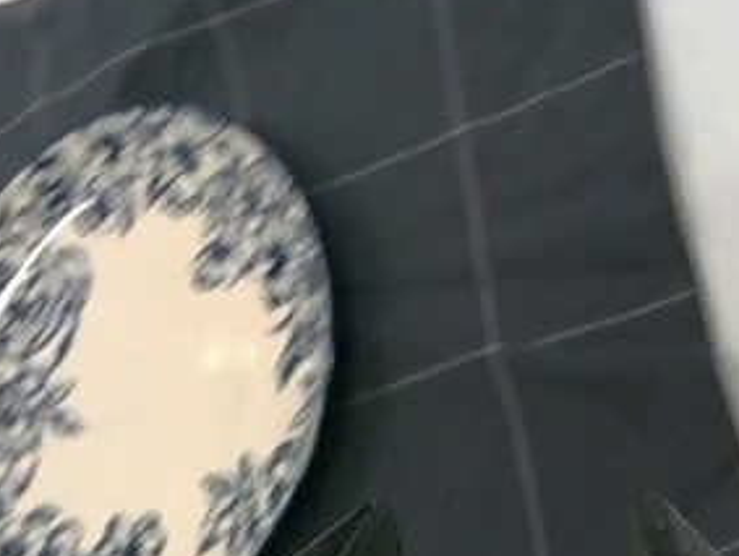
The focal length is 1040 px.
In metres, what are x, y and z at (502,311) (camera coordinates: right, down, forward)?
(0.046, 0.012, 0.357)

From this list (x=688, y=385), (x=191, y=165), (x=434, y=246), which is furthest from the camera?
(x=191, y=165)

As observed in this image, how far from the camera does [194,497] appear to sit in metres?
0.403

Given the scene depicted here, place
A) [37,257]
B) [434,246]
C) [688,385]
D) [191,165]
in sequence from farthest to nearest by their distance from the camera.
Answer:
[37,257], [191,165], [434,246], [688,385]

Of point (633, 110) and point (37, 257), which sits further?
point (37, 257)

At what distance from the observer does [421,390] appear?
368 millimetres

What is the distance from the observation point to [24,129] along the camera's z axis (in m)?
0.497

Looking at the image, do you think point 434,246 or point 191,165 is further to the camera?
point 191,165

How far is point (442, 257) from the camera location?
37.7cm

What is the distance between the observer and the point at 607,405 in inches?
12.91

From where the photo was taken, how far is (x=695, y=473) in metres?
0.305

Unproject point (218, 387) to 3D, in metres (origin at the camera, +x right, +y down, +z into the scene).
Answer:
(-0.057, 0.043, 0.411)

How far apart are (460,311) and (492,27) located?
10.7 cm

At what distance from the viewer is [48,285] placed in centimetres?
47.2

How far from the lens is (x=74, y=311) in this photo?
0.461m

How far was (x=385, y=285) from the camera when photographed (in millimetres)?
387

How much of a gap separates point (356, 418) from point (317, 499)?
1.30 inches

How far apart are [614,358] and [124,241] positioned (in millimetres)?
223

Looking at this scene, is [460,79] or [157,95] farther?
[157,95]

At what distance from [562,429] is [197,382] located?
6.06 inches

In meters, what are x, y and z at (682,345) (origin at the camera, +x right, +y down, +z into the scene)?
(0.099, 0.021, 0.318)

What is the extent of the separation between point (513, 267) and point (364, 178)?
7.5 cm

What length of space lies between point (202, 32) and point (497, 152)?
0.490 feet
